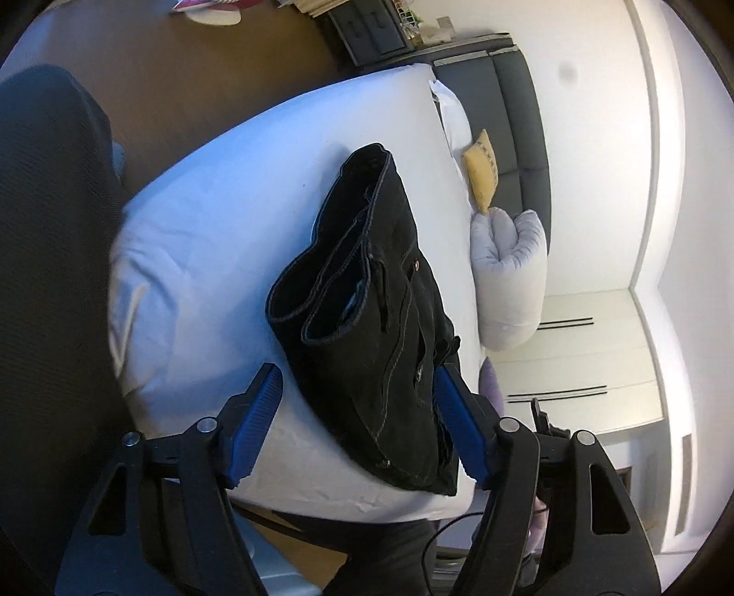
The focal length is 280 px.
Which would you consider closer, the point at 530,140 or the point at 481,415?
the point at 481,415

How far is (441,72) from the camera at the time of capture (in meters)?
1.318

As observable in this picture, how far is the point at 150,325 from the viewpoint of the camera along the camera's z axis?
11.4 centimetres

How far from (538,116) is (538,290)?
121.0 centimetres

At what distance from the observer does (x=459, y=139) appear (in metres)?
1.284

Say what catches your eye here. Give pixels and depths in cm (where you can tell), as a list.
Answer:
- yellow cushion [482,170]: 136.5 cm
- black pants [381,321]
- dark headboard [519,106]: 132.0 cm
- rolled grey pillow [509,275]: 121.3 cm
- white bed [207,239]

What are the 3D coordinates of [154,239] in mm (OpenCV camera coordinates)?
(-110, -31, 123)

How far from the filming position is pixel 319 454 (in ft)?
0.573

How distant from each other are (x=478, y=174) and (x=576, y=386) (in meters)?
2.689

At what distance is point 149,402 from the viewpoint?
9.3 centimetres

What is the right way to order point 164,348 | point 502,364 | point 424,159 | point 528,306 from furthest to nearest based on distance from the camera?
point 502,364, point 528,306, point 424,159, point 164,348

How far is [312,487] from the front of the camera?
17.0 centimetres

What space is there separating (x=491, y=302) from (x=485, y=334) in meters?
0.212

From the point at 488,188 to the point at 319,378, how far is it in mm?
1624

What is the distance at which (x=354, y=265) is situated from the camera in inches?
6.22

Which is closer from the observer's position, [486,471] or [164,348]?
[486,471]

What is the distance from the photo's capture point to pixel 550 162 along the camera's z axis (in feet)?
5.337

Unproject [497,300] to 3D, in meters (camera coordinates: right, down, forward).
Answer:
(0.682, 0.013, 1.278)
